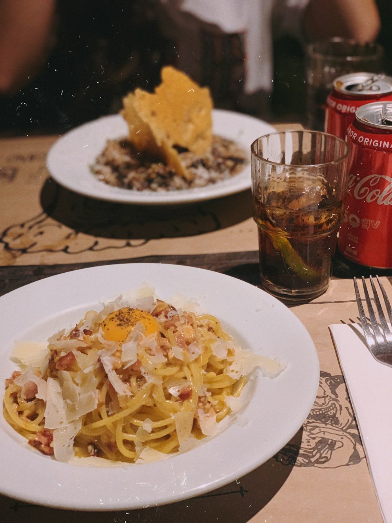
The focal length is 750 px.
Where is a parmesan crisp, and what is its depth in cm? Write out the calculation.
Position in the image: (170, 118)
Edge pixels: (161, 71), (191, 177)
Size in the image = √((191 − 161)² + (177 − 71)²) = 110 px
Actual size ≈ 10.9 cm
Depth = focal length × actual size ÷ size in the image = 750 × 10.9 ÷ 110 = 74.3 cm
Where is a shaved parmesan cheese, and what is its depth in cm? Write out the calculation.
Position in the image: (251, 363)
Edge pixels: (225, 369), (284, 366)
Size in the image = √((284 − 225)² + (369 − 366)²) = 59 px
Actual size ≈ 3.7 cm
Depth = focal length × actual size ÷ size in the image = 750 × 3.7 ÷ 59 = 47.0 cm
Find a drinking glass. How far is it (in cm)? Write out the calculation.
Position in the image: (298, 209)
Edge pixels: (293, 300), (301, 130)
Size in the image = √((301 − 293)² + (300 − 130)²) = 170 px
Actual size ≈ 12.2 cm
Depth = focal length × actual size ÷ size in the image = 750 × 12.2 ÷ 170 = 53.8 cm
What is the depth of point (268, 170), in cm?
52.7
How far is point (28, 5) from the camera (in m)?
0.994
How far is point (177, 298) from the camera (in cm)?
52.1
